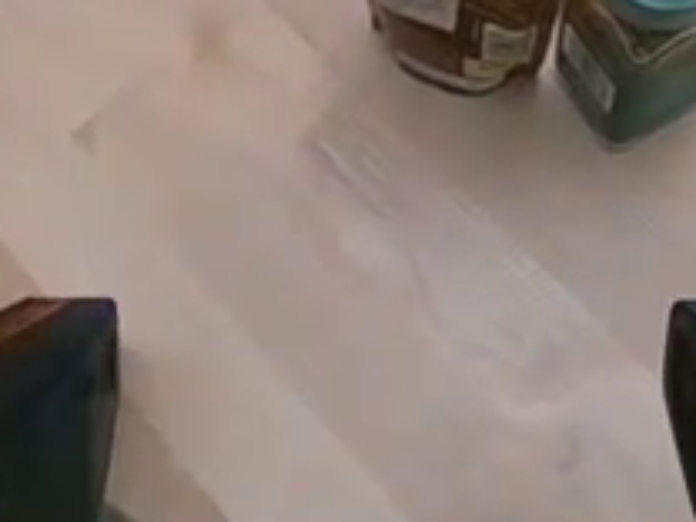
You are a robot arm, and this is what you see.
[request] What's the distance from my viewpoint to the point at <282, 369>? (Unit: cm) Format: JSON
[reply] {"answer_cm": 39.5}
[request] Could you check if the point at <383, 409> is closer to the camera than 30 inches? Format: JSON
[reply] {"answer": true}
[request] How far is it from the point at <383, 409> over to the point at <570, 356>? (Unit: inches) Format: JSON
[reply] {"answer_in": 2.7}
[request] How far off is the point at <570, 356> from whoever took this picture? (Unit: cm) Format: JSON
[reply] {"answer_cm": 38.4}
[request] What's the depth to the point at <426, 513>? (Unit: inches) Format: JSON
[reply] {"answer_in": 14.9}
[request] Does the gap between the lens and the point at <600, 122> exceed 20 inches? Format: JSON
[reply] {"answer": false}
